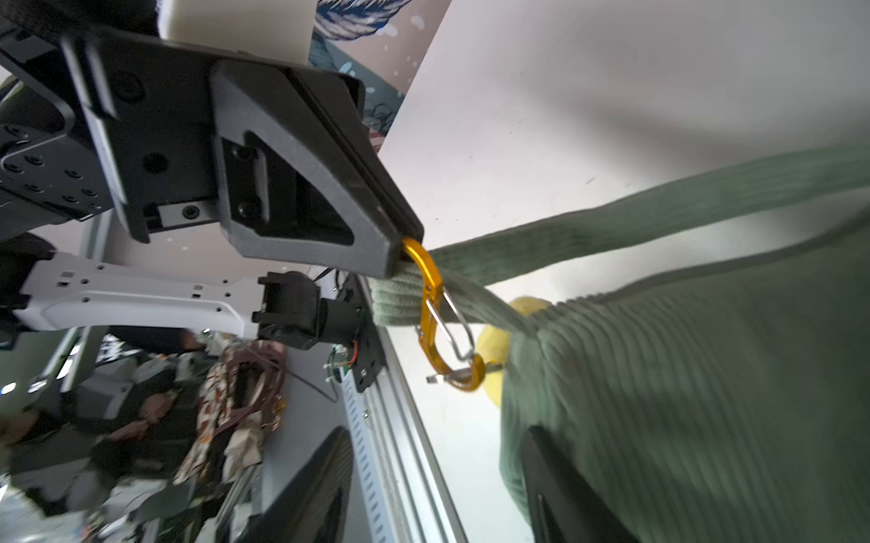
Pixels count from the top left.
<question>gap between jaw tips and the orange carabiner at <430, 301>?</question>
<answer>4.1 cm</answer>
